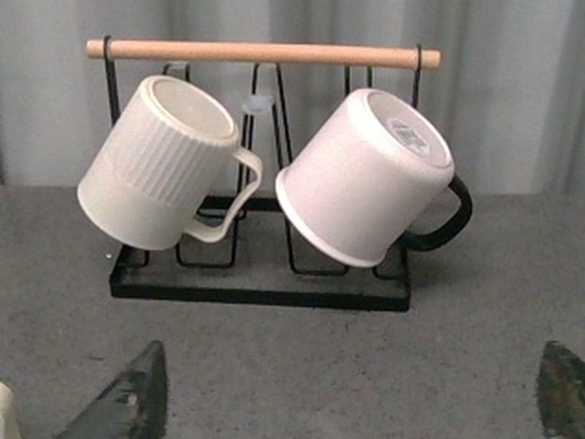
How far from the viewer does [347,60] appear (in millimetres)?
514

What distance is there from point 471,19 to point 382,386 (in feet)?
1.15

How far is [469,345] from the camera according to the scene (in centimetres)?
51.8

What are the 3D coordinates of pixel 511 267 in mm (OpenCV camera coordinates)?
(176, 38, 598)

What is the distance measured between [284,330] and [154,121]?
17.6 centimetres

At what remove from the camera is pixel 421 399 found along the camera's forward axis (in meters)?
0.47

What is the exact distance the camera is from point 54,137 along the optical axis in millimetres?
684

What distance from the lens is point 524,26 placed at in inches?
24.78

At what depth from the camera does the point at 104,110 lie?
0.58m

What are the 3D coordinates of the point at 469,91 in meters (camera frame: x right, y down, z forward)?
(0.165, -0.120, 0.688)

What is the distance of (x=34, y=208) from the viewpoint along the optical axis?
0.66 metres

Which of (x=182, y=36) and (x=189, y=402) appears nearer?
(x=189, y=402)

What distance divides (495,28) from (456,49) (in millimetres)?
39

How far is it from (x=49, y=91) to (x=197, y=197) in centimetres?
24.3

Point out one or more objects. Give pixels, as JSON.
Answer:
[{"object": "wire rack", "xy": [261, 278]}]

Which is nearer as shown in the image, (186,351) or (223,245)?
(186,351)

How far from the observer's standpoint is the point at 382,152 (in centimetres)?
44.8

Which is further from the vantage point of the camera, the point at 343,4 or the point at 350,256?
the point at 343,4
